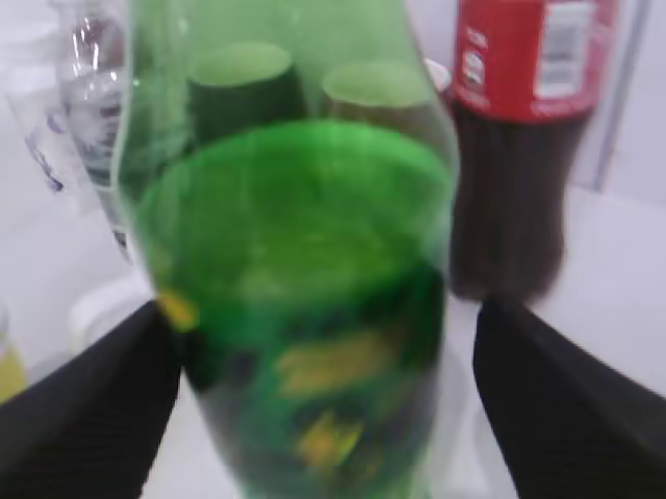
estimated 3D distance, the spot at pixel column 124, row 244 to the spot at pixel column 534, row 57 (inches)	9
more remote of the spot at pixel column 556, row 83 and the spot at pixel column 124, row 244	spot at pixel column 124, row 244
depth to the spot at pixel column 480, row 205 (inches)	9
the spot at pixel column 553, row 306 depth (from camera) (inches)	10
nearer item, the spot at pixel column 650, row 55 vs the spot at pixel column 526, row 293	spot at pixel column 526, row 293
the spot at pixel column 534, row 57 distance to camera (inches)	7
